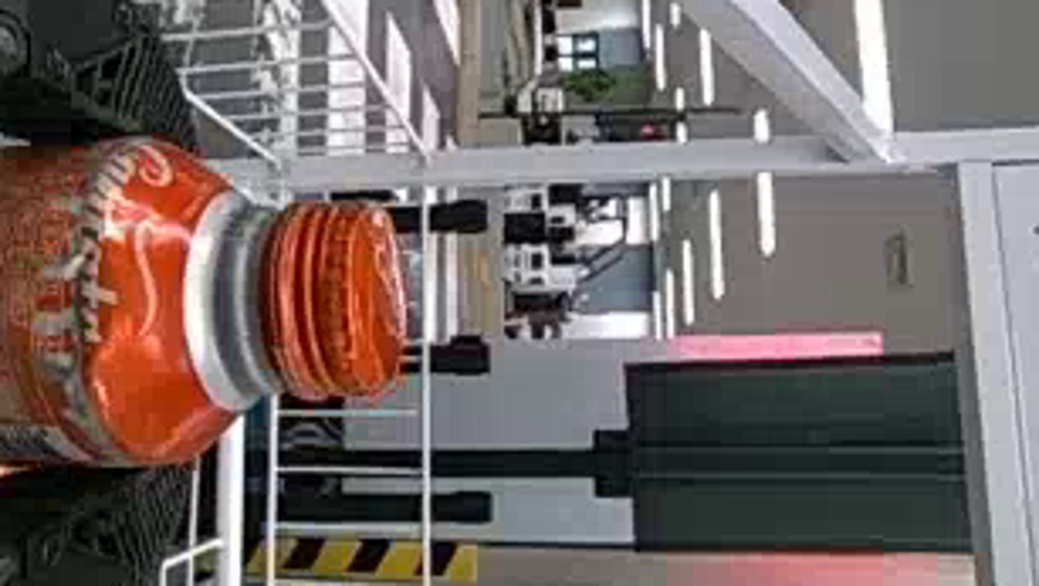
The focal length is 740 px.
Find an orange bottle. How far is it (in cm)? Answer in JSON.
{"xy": [153, 299], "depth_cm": 12.3}
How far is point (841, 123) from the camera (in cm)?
28.5
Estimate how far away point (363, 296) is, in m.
0.132
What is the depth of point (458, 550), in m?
1.907
